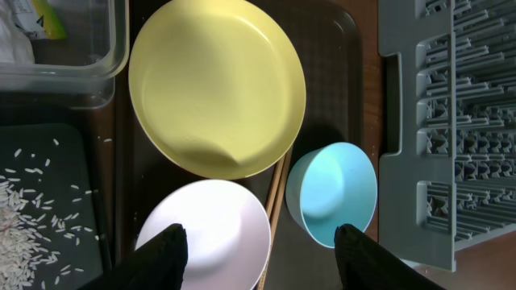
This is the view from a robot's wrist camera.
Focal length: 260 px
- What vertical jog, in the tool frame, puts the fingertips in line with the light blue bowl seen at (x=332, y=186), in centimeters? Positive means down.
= 13.3
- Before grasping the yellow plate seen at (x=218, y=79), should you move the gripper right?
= No.
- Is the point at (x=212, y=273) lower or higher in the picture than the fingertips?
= Lower.
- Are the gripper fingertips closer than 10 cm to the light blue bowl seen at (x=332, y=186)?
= No.
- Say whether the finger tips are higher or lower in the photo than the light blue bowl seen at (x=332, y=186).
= Lower.
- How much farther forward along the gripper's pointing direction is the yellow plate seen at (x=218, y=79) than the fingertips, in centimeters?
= 20.7
